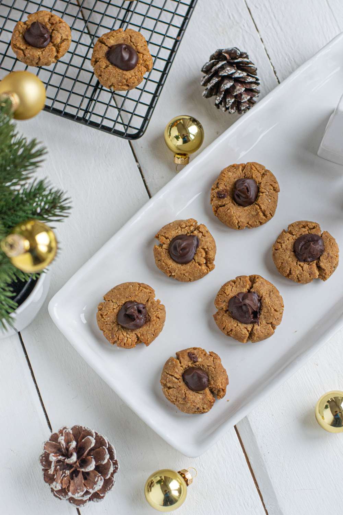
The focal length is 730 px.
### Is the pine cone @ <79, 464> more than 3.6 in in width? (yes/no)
no

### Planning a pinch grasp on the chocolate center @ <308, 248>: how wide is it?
around 0.8 in

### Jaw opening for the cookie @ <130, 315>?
around 1.8 in

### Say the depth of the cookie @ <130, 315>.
around 18.4 in

